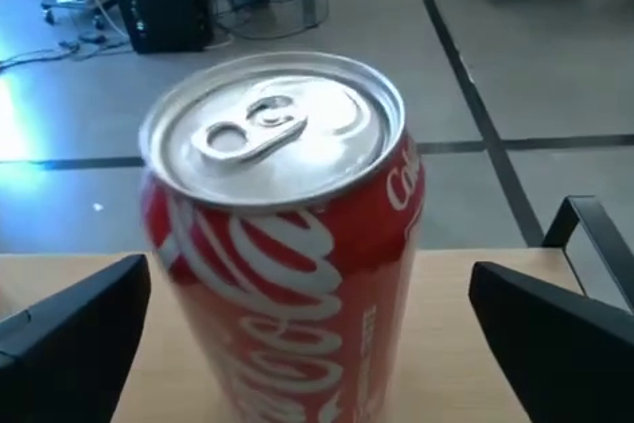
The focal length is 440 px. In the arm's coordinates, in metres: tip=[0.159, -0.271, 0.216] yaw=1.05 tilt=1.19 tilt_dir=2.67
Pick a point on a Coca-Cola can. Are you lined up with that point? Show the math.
Coca-Cola can: at (284, 186)
Where the gripper would land if lowered vertically: (320, 278)
Gap right in the image: about -0.005 m
Gap up in the image: about -0.007 m (as if seen from straight overhead; perspective puts the point's pixel above the landing spot)
Image right, in the arm's axes = (cos(yaw), sin(yaw)) = (cos(1.05), sin(1.05)) = (0.498, 0.867)
Image up, in the arm's axes = (-sin(yaw), cos(yaw)) = (-0.867, 0.498)
Move = gap right * image right + gap up * image up = -0.005 * (0.498, 0.867) + (-0.007) * (-0.867, 0.498) = (0.004, -0.008) m
Goal = tip + move = (0.159, -0.271) + (0.004, -0.008) = (0.163, -0.279) m
Distance to move = sqrt(0.004^2 + (-0.008)^2) = 0.009 m
Lined up (within 0.02 m)? 0.009 < 0.02, so yes
